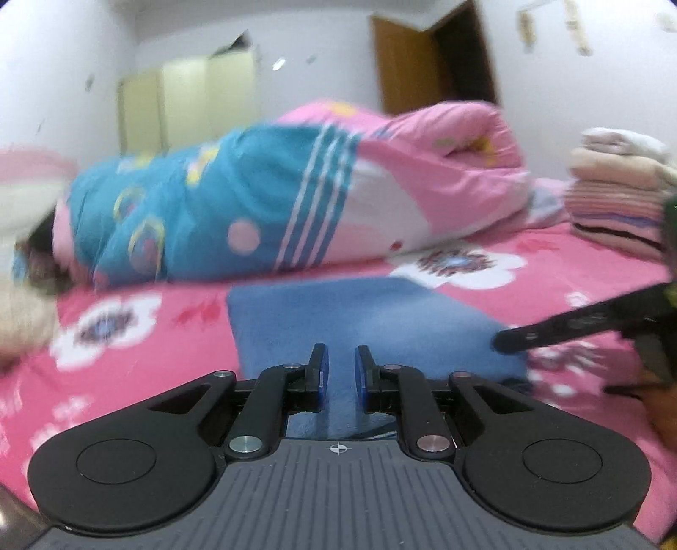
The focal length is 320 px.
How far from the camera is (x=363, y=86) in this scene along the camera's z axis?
7.551ft

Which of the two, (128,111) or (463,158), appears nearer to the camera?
(463,158)

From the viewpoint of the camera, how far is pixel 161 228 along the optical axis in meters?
0.560

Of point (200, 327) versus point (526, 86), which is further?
point (526, 86)

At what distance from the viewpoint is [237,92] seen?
1.860 metres

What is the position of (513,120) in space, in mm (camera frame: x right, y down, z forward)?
(1222, -1115, 1777)

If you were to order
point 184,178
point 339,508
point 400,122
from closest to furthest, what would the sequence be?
point 339,508, point 184,178, point 400,122

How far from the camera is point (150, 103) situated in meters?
1.695

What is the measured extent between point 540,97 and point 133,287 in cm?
224.2

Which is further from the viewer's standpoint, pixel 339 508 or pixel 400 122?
pixel 400 122

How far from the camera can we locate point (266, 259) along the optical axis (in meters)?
0.531

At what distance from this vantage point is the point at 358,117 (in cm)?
81.5

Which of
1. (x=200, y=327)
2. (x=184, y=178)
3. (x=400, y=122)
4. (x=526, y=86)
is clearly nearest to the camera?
(x=200, y=327)

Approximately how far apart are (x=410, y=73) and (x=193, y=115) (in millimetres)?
1777

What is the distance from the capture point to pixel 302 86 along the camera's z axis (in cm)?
222.9

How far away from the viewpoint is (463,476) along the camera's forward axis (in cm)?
5.0

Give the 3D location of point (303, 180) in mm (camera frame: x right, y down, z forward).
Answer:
(-57, -157, 486)

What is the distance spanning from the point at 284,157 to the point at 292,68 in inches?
90.16

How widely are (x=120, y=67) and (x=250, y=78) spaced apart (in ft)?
3.604

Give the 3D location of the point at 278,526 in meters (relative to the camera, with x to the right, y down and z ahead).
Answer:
(-0.010, 0.040, 0.039)

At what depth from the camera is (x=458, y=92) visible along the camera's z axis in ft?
7.613

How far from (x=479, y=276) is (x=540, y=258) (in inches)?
6.00

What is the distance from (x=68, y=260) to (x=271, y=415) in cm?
88.9
